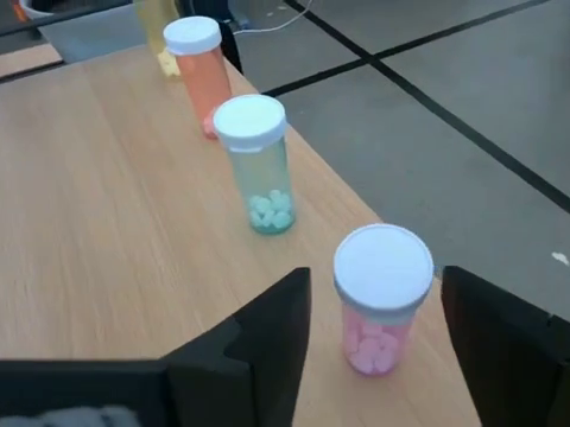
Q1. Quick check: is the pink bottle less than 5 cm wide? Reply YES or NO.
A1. YES

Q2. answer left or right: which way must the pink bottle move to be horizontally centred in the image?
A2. left

